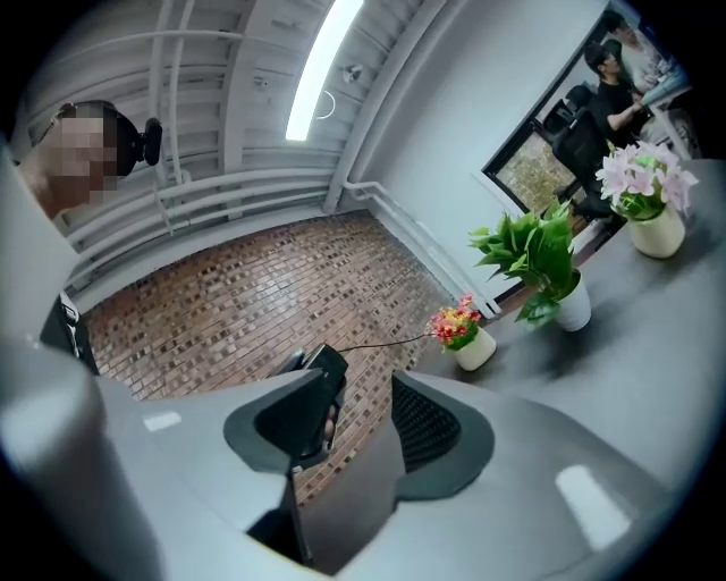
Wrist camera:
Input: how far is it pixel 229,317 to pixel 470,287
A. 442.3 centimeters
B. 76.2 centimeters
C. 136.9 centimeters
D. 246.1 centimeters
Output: D
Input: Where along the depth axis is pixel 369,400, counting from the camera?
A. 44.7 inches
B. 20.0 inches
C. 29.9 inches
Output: A
